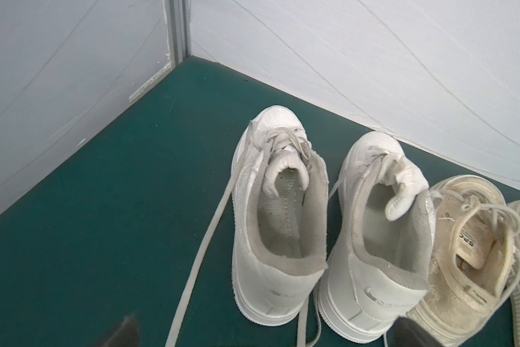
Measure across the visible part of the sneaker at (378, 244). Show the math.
Physical size ≈ 23.6 cm
Opposite edges: (364, 342), (395, 139)
Size in pixels = √((395 - 364)² + (342 - 139)²) = 205 px
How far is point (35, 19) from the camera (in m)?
0.278
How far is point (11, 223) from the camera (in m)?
0.275
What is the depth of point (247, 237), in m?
0.202
